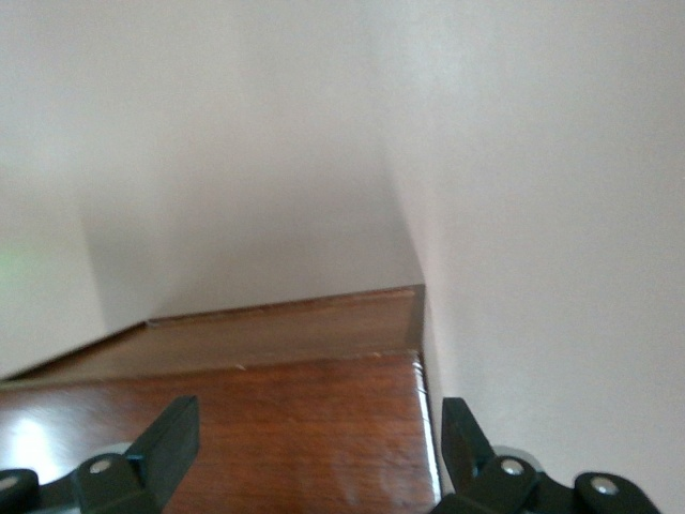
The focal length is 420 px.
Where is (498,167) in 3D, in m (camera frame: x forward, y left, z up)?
(0.418, -0.154, 0.095)

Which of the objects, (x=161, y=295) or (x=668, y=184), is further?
(x=161, y=295)

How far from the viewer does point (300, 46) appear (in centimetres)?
44.1

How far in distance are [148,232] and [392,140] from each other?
1.017 feet

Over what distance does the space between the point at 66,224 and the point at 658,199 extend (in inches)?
26.26

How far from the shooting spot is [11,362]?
0.567 metres

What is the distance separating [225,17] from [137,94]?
137 mm

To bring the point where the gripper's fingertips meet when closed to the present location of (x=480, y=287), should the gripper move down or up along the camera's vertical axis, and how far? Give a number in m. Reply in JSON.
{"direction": "up", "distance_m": 0.035}

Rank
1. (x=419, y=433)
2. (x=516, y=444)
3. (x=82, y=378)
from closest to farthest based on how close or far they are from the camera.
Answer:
(x=419, y=433)
(x=82, y=378)
(x=516, y=444)

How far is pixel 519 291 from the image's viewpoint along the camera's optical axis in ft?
1.407

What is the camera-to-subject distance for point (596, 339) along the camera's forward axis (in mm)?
420

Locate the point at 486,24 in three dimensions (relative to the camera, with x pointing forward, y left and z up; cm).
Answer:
(40.4, -13.8, 23.3)

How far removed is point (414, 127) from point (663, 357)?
1.114 ft

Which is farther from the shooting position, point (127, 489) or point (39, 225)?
point (39, 225)

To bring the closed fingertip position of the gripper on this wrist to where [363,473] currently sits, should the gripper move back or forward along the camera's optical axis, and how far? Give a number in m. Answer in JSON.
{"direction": "forward", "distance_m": 0.092}

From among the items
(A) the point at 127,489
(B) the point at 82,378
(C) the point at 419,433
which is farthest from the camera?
(B) the point at 82,378

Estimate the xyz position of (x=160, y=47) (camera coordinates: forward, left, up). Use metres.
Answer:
(0.470, 0.212, 0.245)

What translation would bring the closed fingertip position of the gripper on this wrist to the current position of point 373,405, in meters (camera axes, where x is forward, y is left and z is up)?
(0.085, -0.027, -0.024)

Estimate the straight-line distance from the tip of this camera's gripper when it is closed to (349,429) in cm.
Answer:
9.9

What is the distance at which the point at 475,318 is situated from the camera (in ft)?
1.444

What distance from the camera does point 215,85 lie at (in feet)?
1.520

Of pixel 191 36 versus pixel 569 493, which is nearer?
pixel 569 493

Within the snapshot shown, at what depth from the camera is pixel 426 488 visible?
0.250m

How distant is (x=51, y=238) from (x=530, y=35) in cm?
60.2

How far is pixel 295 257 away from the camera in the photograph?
470 mm

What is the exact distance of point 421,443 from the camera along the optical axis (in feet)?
0.810

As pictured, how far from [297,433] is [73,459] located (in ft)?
0.571
